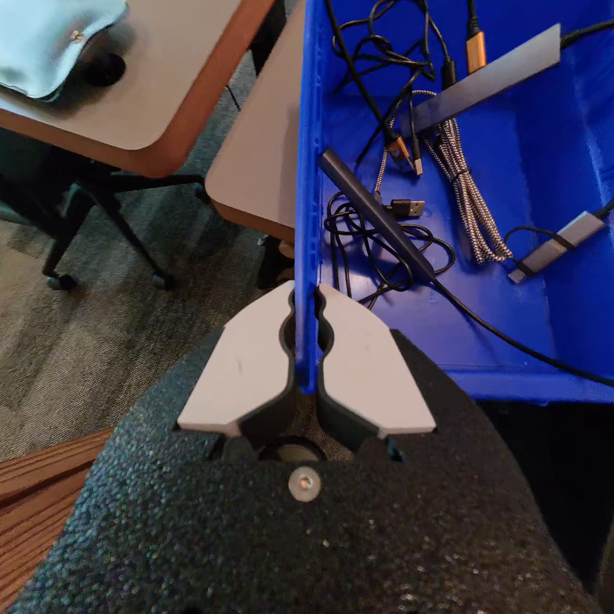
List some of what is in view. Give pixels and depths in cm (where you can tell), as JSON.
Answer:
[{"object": "blue bin", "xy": [307, 199], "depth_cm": 13.3}, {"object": "dark slim hub", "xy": [375, 216], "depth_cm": 17.4}, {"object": "small grey hub", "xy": [558, 247], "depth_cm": 18.3}, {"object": "braided cable", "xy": [472, 206]}, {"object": "grey flat hub", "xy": [482, 90], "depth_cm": 17.4}]

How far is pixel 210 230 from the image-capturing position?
1025mm

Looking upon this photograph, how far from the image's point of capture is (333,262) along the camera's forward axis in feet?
0.692

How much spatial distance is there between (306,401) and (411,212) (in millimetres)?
787

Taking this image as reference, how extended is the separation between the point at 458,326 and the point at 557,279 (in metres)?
0.081

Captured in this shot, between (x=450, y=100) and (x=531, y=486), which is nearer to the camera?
(x=450, y=100)

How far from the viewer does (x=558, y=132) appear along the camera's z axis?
197 mm

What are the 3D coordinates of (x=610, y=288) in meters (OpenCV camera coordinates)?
(0.193, -0.012, 0.163)

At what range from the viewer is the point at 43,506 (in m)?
0.254

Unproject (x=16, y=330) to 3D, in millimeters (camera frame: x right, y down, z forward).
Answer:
(-1082, 88, 960)

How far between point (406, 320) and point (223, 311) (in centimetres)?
84.4

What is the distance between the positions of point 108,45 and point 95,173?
28.20 inches

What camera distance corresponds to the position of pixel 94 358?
3.041 ft

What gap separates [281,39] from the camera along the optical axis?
27.5 centimetres

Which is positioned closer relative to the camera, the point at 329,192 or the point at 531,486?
the point at 329,192

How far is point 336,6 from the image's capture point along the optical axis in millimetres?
187

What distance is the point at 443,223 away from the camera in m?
0.219

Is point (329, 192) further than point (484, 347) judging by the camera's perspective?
Yes
